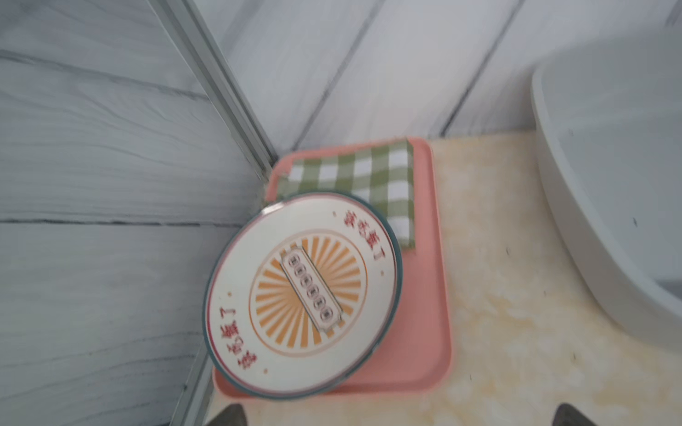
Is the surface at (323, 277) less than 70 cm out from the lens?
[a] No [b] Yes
[b]
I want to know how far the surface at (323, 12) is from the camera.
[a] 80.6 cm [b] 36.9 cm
[b]
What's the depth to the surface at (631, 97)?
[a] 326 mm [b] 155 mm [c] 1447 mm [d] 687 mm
[a]
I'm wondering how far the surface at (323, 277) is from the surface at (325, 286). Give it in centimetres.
0.9 cm
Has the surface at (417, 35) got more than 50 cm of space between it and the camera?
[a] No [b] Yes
[a]
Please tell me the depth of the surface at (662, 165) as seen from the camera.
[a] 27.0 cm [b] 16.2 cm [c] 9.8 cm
[a]
